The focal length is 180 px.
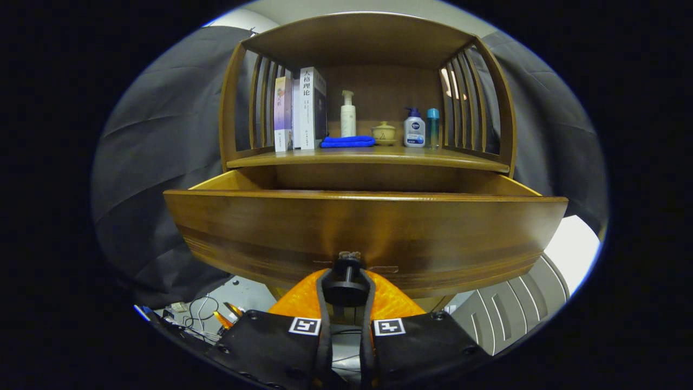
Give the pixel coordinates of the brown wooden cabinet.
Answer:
(368, 49)

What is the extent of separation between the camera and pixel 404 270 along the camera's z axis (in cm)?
15.0

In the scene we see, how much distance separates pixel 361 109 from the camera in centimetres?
51.5

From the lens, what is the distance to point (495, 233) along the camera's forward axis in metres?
0.125

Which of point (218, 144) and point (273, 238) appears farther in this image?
point (218, 144)

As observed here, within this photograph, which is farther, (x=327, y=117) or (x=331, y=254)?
(x=327, y=117)

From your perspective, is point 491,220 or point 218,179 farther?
point 218,179

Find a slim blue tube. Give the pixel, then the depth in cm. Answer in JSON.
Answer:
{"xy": [432, 128], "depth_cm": 43.3}

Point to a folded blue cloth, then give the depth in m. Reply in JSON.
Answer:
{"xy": [348, 142], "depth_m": 0.414}

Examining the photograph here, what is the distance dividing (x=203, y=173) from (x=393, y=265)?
36.64 inches

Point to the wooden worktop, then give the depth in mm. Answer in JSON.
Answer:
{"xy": [368, 158], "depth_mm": 252}

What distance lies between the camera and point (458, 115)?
37.8 cm

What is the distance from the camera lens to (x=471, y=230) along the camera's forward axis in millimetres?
127

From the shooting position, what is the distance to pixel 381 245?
14.1 centimetres

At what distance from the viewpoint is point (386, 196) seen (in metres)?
0.124

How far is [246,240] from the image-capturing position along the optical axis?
154 millimetres

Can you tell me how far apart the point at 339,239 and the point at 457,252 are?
0.110 m

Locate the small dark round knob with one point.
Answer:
[347, 271]

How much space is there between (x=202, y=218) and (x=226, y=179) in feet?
0.439

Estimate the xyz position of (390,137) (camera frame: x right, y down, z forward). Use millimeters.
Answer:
(113, -211, 464)

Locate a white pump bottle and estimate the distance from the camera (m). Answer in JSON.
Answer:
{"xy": [348, 114], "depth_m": 0.437}

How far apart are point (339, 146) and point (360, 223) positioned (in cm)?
33.1

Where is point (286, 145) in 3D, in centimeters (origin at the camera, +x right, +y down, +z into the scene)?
(-15.8, -16.0, 39.9)
